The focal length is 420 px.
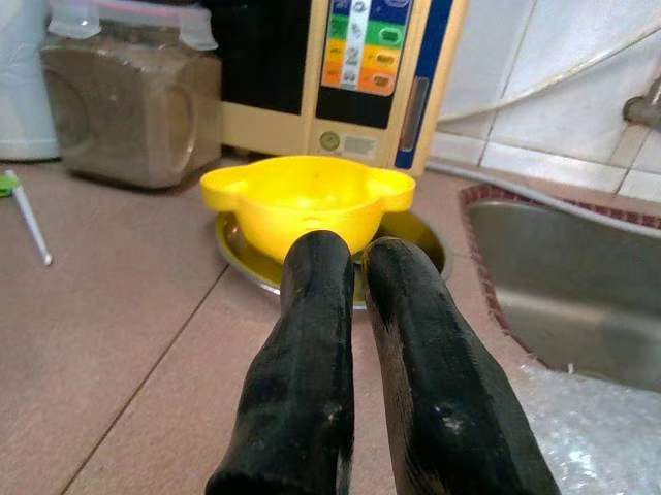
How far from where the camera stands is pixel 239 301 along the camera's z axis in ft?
0.846

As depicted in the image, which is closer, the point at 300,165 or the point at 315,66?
the point at 300,165

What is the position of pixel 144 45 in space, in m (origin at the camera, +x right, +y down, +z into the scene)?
(-0.139, -0.148, 0.301)

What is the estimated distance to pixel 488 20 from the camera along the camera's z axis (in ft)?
1.609

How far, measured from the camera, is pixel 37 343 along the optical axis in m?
0.208

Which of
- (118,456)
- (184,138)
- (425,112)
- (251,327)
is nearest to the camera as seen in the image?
(118,456)

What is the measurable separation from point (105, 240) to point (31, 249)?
43mm

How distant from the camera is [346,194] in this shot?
323 millimetres

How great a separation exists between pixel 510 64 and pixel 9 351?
1.839 ft

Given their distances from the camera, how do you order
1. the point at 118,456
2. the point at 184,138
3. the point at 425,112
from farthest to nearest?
the point at 425,112 → the point at 184,138 → the point at 118,456

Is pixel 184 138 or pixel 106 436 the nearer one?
pixel 106 436

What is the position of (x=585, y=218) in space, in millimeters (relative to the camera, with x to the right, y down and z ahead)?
(303, -36, 496)

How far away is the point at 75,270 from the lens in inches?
10.19

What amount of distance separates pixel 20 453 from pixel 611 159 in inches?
25.93

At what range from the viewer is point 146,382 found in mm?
199

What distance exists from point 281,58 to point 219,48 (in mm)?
59

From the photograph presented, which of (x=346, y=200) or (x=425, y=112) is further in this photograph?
(x=425, y=112)

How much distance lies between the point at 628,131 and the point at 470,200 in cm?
24.6

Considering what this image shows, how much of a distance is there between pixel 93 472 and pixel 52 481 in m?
0.014

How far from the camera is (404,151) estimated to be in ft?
1.352

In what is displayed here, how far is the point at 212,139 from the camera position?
389 mm

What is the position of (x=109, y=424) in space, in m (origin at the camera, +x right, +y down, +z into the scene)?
(-0.097, 0.077, 0.179)

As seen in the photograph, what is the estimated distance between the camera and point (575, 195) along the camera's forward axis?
0.533 meters
